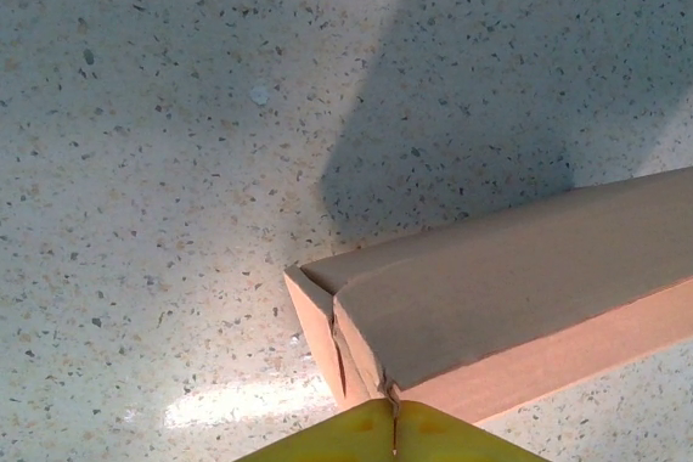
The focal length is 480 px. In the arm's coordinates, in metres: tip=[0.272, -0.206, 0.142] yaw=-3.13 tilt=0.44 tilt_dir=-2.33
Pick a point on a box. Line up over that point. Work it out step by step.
Box: at (471, 319)
Where the gripper would land: (308, 285)
Offset right in the picture ≈ 0.021 m
Offset up in the picture ≈ 0.018 m (measured in the arm's xy plane; from this camera angle, the point appears below the landing spot)
Picture right, in the arm's axes = (cos(yaw), sin(yaw)) = (cos(-3.13), sin(-3.13)) = (-1.000, -0.012)
Picture up, in the arm's axes = (-sin(yaw), cos(yaw)) = (0.012, -1.000)
Move = offset right × picture right + offset up × picture up = 0.021 × (-1.000, -0.012) + 0.018 × (0.012, -1.000) = (-0.021, -0.018) m
Target = tip + move = (0.272, -0.206) + (-0.021, -0.018) = (0.251, -0.224) m
Distance to move = √((-0.021)² + (-0.018)²) = 0.028 m
Already lined up (within 0.02 m)? 0.028 ≥ 0.02, so no
